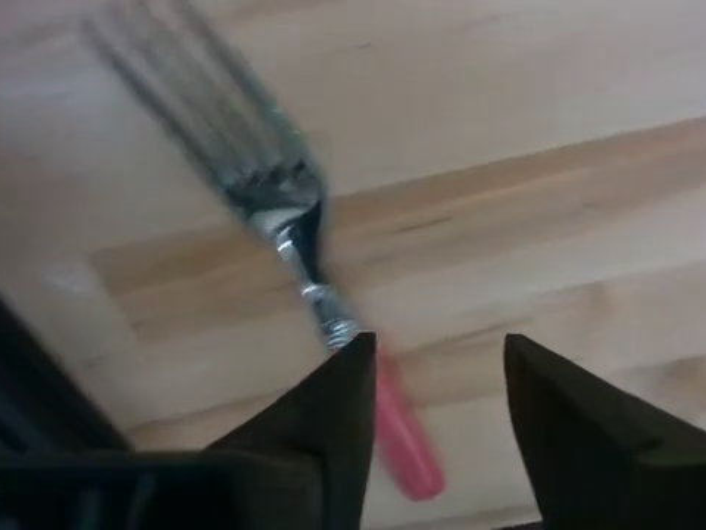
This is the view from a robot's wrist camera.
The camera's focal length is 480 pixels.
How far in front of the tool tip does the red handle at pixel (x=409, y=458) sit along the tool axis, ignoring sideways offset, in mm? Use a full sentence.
The approach depth from the fingertips to the red handle at pixel (x=409, y=458) is about 49 mm.
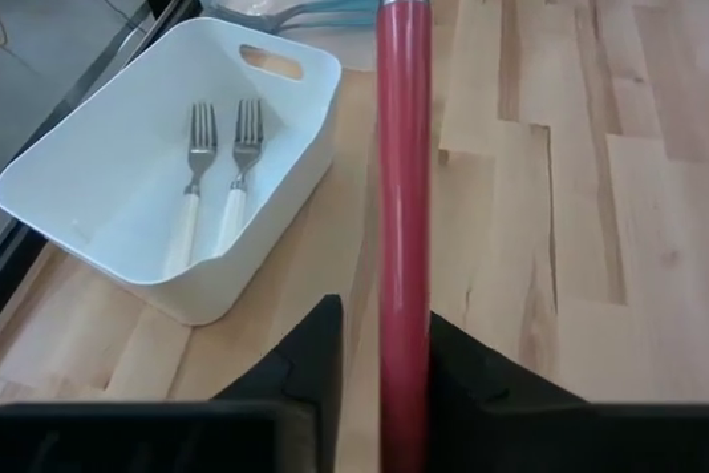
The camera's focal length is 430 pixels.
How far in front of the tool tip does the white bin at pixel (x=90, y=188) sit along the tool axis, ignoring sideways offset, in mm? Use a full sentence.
The approach depth from the fingertips to the white bin at pixel (x=90, y=188) is about 195 mm.
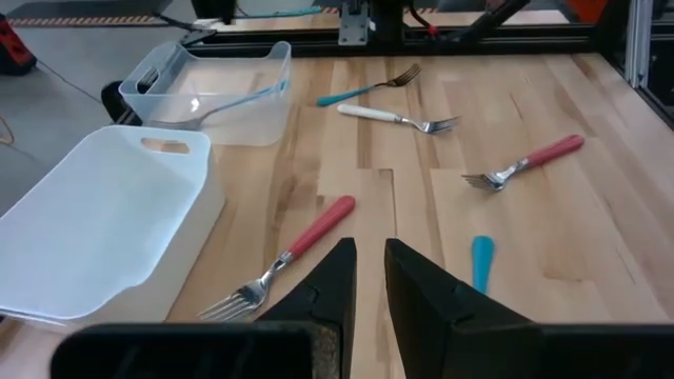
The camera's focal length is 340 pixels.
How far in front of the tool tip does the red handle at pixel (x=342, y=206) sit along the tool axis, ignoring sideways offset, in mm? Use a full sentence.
The approach depth from the fingertips to the red handle at pixel (x=342, y=206) is about 242 mm.
